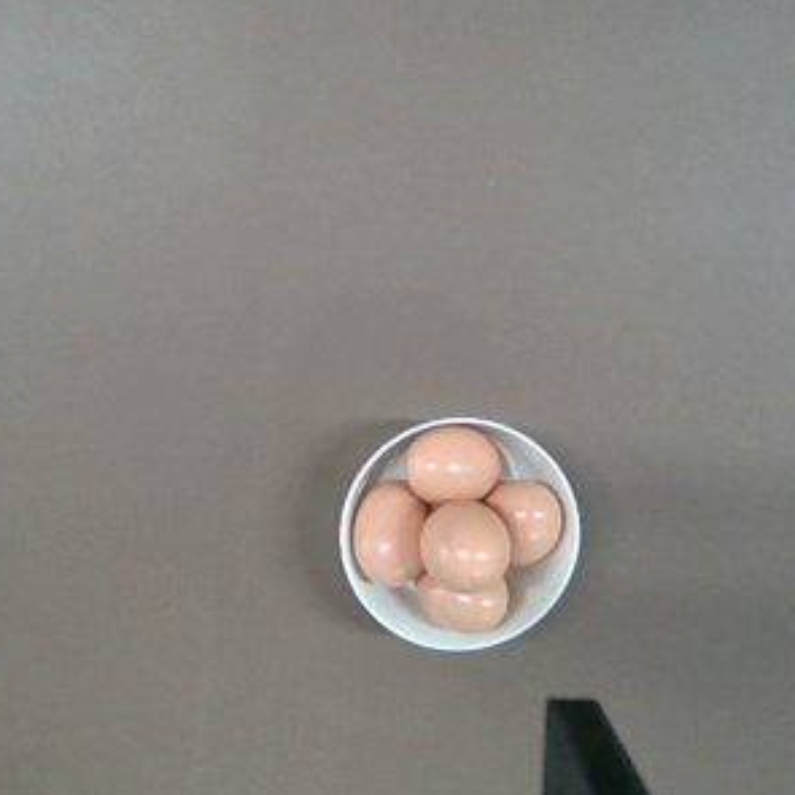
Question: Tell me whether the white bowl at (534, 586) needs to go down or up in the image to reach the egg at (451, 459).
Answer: Up

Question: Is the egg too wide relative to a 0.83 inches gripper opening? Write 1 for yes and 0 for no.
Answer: 1

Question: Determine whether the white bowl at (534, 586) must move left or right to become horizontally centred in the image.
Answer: Left

